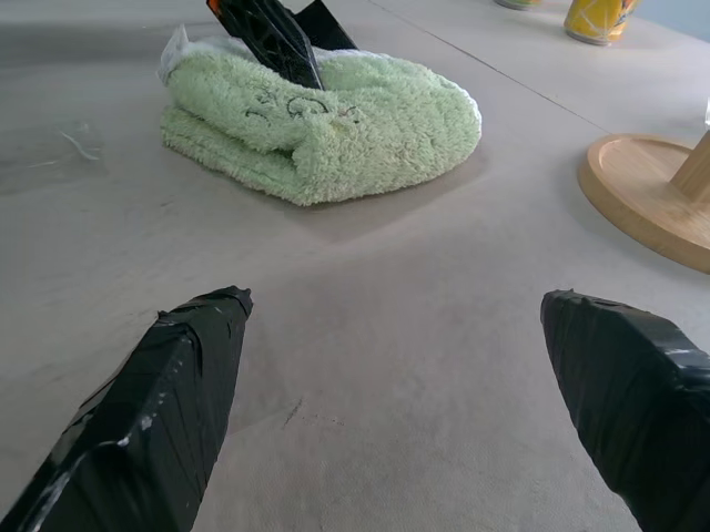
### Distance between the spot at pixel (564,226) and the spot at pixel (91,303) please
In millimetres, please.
About 218 millimetres, straight-line.

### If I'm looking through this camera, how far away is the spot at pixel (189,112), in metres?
About 0.22 metres.

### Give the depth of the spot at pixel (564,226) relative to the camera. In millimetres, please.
It's about 228 millimetres away.

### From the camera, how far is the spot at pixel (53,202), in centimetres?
I'd say 19 centimetres.

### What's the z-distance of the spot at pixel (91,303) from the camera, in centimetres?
Maybe 15 centimetres.

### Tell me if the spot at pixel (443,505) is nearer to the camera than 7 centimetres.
no

